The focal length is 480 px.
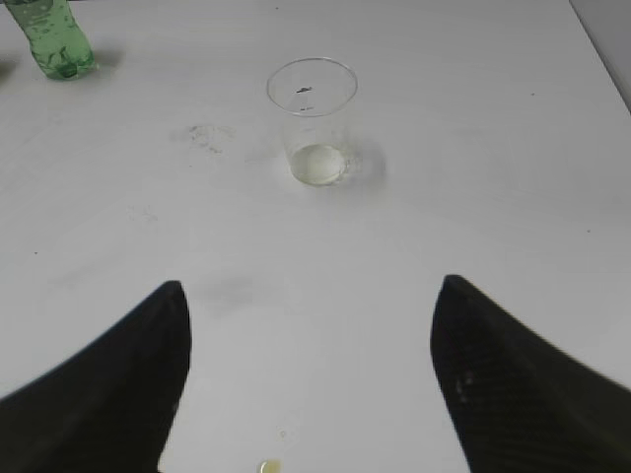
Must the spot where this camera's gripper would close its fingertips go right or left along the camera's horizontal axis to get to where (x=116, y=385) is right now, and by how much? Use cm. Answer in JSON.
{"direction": "left", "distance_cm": 3.1}

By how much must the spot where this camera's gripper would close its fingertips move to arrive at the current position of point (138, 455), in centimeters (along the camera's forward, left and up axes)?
(-3.4, 3.1, -1.7)

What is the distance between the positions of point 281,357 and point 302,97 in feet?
0.741

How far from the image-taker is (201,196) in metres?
0.437

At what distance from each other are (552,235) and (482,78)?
0.205 m

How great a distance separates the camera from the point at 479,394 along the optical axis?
9.6 cm

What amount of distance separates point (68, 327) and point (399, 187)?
28.9 cm

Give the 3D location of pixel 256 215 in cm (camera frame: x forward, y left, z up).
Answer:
(42.0, 5.3, 0.3)

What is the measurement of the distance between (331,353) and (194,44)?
0.421 m

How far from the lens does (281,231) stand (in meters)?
0.408

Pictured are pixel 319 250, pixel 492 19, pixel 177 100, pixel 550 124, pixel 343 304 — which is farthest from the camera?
pixel 492 19

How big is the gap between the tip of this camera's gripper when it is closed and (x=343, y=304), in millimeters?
247

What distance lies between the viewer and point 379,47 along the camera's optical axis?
1.840 ft

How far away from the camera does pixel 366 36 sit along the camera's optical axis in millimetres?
577

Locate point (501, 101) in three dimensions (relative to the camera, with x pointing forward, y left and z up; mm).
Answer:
(492, -186, 119)

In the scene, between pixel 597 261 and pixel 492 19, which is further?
pixel 492 19

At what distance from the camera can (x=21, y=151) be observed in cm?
48.6

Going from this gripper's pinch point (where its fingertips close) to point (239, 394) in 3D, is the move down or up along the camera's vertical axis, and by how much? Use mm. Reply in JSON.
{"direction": "down", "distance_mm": 94}

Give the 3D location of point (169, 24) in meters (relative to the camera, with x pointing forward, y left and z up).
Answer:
(0.618, 0.188, 0.247)

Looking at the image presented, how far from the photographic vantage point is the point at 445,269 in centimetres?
37.7

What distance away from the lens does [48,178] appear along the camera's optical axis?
0.461 m

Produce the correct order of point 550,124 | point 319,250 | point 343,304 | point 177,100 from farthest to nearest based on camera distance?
point 177,100 → point 550,124 → point 319,250 → point 343,304

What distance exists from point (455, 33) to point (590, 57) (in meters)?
0.146

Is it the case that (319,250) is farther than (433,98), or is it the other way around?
(433,98)

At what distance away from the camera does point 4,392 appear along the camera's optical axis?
1.105 feet

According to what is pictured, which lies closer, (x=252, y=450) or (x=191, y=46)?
(x=252, y=450)

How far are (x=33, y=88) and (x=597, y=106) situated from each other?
1.972ft
